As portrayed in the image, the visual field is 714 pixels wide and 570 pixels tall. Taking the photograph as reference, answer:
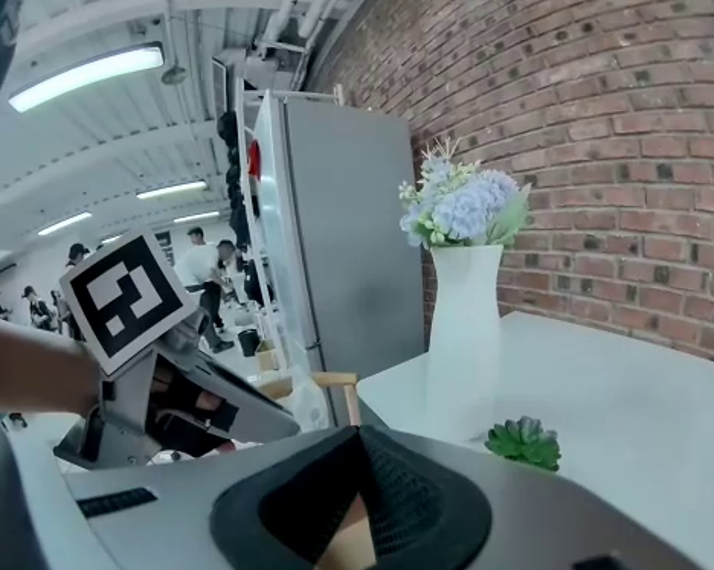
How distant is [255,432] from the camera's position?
0.453 ft

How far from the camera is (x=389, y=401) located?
0.346m

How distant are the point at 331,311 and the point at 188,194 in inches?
193.61

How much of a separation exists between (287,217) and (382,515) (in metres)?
0.718

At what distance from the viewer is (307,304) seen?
744mm

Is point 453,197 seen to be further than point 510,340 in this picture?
No

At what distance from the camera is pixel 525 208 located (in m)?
0.202

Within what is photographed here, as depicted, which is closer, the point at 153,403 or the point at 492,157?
the point at 153,403

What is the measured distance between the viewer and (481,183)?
0.185m

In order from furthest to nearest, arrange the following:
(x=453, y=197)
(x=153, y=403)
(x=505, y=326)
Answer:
(x=505, y=326) → (x=453, y=197) → (x=153, y=403)

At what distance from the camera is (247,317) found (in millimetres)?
2923

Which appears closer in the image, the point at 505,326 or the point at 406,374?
the point at 406,374

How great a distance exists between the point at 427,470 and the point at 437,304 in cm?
21.2

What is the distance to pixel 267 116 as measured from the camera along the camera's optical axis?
2.051 ft

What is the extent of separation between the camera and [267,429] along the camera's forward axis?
0.472ft

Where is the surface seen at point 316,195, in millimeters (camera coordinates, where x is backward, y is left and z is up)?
(-718, 128, 286)

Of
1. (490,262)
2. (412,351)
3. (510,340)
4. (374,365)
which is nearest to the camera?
(490,262)

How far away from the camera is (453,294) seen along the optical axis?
0.762 ft

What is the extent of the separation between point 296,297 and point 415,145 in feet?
2.722

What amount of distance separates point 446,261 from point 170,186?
5.011 metres

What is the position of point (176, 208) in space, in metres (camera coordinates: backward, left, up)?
(-3.975, 3.666, 1.655)

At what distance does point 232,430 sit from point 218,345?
3.133m

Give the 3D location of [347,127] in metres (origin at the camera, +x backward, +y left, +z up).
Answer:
(-0.740, 0.035, 0.555)
